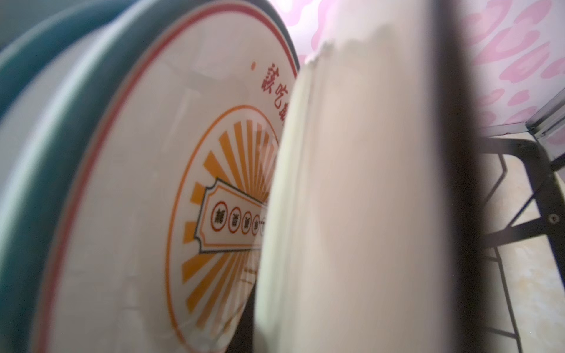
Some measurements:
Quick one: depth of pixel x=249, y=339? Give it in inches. 2.4
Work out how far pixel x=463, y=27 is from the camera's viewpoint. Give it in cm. 27.0
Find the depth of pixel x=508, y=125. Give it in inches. 16.0
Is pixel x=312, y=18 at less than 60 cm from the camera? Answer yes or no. Yes.
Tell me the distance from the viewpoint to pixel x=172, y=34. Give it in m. 0.061
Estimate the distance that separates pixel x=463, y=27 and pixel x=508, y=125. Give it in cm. 27.6
